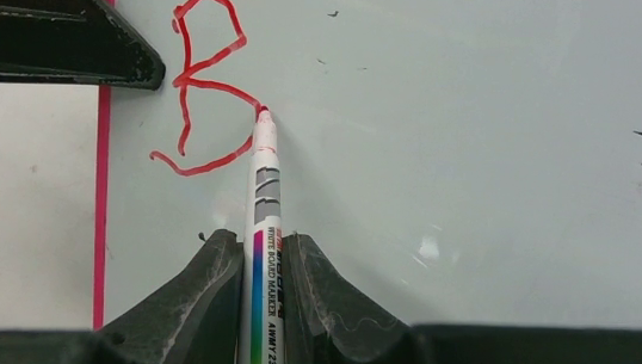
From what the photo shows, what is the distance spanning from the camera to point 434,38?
168 millimetres

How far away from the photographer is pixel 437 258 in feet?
0.624

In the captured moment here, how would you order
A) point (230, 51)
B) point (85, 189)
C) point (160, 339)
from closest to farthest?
point (160, 339)
point (230, 51)
point (85, 189)

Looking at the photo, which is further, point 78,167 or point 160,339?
point 78,167

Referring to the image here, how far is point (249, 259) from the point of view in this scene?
12.6 centimetres

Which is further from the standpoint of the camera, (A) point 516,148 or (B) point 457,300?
(B) point 457,300

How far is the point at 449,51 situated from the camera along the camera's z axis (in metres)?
0.168

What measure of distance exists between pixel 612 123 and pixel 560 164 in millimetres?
18

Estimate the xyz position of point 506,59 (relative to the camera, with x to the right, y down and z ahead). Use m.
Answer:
(0.056, -0.038, 0.163)

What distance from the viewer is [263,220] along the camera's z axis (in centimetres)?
13.6

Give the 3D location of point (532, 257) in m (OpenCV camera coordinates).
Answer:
(0.070, 0.025, 0.180)

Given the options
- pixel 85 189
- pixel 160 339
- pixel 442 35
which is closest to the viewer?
pixel 160 339

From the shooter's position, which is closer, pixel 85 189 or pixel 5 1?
pixel 5 1

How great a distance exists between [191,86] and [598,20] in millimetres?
137

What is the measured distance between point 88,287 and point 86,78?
21.6 cm

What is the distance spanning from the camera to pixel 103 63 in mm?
189

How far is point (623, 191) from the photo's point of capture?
16.5 cm

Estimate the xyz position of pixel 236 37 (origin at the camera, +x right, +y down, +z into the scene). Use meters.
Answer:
(-0.031, -0.053, 0.188)

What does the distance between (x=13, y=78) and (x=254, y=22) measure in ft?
0.297

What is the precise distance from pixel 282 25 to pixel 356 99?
1.45 inches

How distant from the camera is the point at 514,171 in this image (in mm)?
173

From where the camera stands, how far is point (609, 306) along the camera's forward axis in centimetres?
17.7
